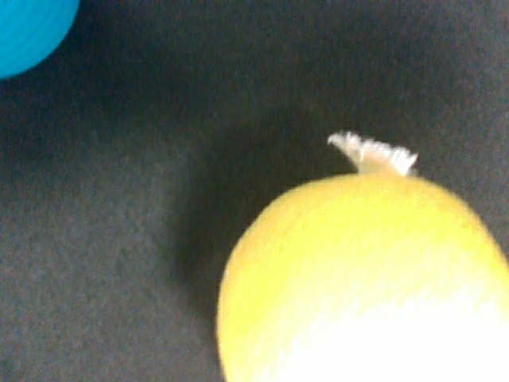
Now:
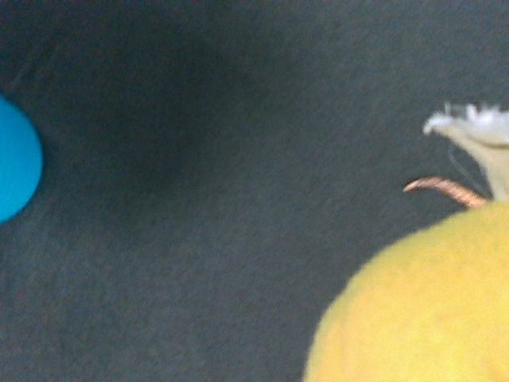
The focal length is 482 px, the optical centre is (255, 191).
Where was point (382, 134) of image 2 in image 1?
out of view
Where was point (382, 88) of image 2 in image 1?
out of view
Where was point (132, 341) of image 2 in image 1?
[179, 284]
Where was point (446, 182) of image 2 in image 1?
out of view
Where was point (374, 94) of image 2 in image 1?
out of view
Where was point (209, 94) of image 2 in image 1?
out of view
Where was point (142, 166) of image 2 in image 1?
[230, 26]
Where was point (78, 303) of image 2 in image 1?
[107, 217]
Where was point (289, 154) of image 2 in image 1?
[457, 36]
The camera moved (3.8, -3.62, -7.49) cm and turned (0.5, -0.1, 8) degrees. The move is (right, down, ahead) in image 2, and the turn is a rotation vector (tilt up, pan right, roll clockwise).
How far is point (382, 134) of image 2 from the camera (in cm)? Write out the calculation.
Match in image 1: out of view, so can't triangulate
Estimated depth ≈ 22.0 cm
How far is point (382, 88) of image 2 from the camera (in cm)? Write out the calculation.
Match in image 1: out of view, so can't triangulate
Estimated depth ≈ 22.0 cm
